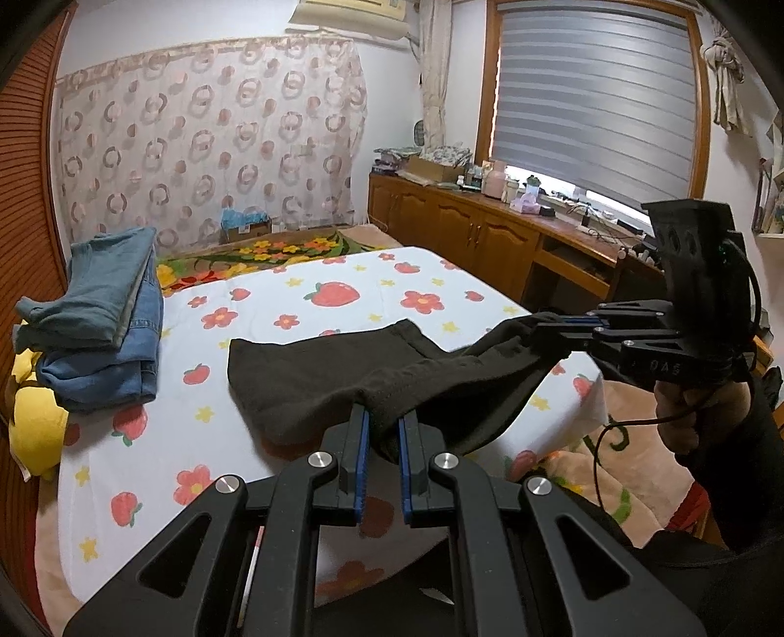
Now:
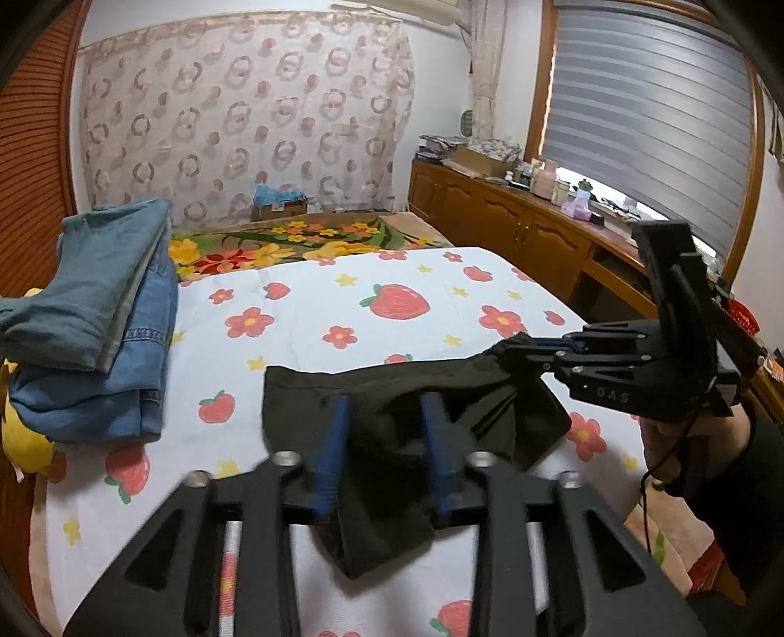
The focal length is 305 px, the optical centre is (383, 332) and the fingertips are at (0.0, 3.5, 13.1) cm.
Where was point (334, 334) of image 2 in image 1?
[282, 320]
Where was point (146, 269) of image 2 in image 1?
[142, 280]
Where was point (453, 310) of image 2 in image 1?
[378, 297]
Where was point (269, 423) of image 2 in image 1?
[233, 377]
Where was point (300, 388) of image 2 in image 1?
[256, 353]
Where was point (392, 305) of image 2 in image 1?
[329, 297]
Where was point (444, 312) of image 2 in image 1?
[371, 298]
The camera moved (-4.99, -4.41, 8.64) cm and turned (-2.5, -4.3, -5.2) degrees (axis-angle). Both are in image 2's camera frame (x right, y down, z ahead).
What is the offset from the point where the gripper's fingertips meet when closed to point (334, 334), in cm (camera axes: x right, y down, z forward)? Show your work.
Same point in image 1: (282, 320)
Lens distortion: small
Corrected for the turn = (282, 320) rotated by (2.5, 4.3, 5.2) degrees = (309, 299)
Parallax in y = 299 - 334 = -35 px
Pixels from centre = 299 - 332 = -33 px
Depth = (focal length × move down - pixels from centre × move ahead) / parallax = (305 × (-4.41) - (-33) × 8.64) / (-35) = (-1345.05 - (-285.12)) / (-35) = -1059.93 / (-35) = 30.3 cm
Right of the camera ≈ -5.0 cm
Down from the camera ≈ 0.3 cm
Offset = (right, down, depth) - fingertips = (-5.0, 0.3, 30.3) - (0.0, 3.5, 13.1) = (-5.0, -3.2, 17.2) cm
Would closing now pinch that exact spot? no
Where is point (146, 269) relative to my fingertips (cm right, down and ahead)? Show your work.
Same point in image 1: (142, 280)
Lens distortion: too large to triangulate
Estimated depth ≈ 20.6 cm
Right of the camera ≈ -21.2 cm
Down from the camera ≈ -5.6 cm
Offset = (right, down, depth) - fingertips = (-21.2, -5.6, 20.6) - (0.0, 3.5, 13.1) = (-21.2, -9.1, 7.5) cm
Would closing now pinch that exact spot? no
